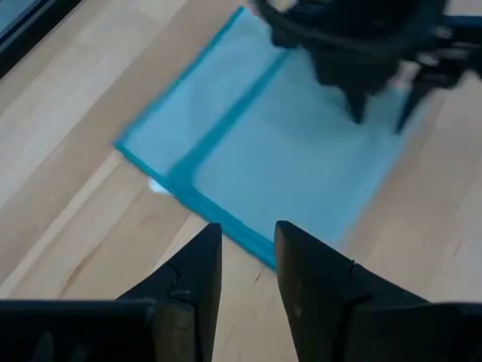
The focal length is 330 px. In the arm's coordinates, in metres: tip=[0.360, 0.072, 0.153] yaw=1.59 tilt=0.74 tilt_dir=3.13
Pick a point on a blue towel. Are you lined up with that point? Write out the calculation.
Blue towel: at (247, 140)
Where the gripper would land if it went straight down: (223, 286)
Error right in the image ~ 0.023 m
Error up in the image ~ 0.130 m
Image right, in the arm's axes = (cos(yaw), sin(yaw)) = (cos(1.59), sin(1.59)) = (-0.019, 1.000)
Image up, in the arm's axes = (-sin(yaw), cos(yaw)) = (-1.000, -0.019)
Move = error right * image right + error up * image up = 0.023 * (-0.019, 1.000) + 0.130 * (-1.000, -0.019) = (-0.130, 0.021) m
New position = tip + move = (0.360, 0.072) + (-0.130, 0.021) = (0.230, 0.093) m
Distance to move = sqrt((-0.130)**2 + 0.021**2) = 0.132 m
Lined up (within 0.02 m)? 0.132 >= 0.02, so no
